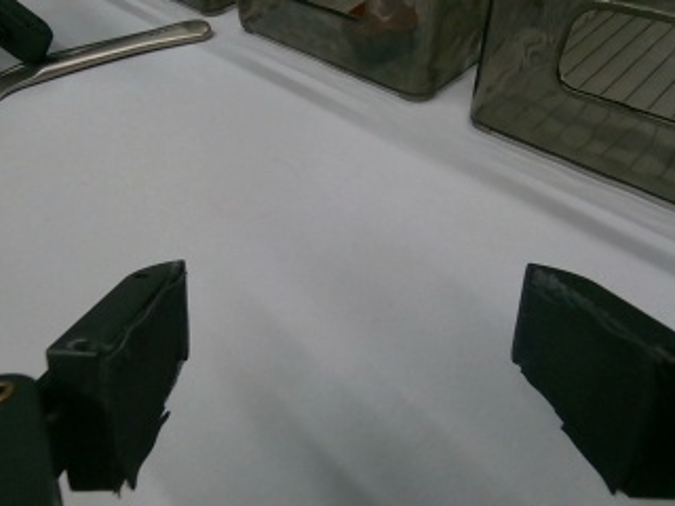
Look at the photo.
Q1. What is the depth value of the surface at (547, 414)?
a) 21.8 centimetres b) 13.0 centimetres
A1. b

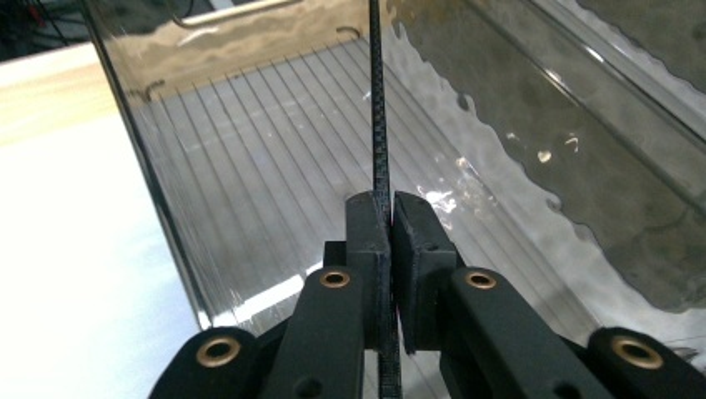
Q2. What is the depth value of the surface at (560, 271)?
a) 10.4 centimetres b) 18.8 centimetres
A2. b

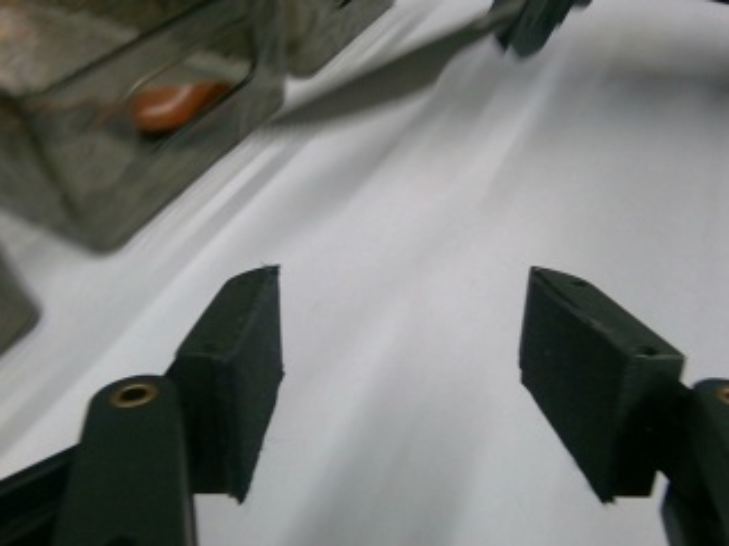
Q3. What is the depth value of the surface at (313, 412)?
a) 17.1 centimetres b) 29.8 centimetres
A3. a

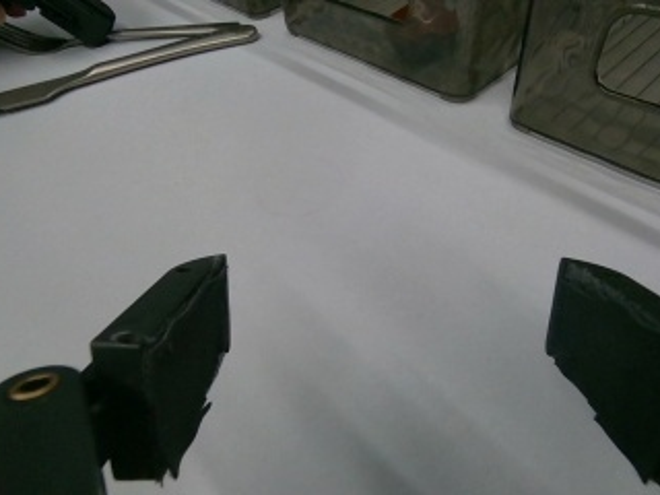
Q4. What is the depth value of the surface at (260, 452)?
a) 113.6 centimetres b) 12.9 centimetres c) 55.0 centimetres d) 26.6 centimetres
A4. b

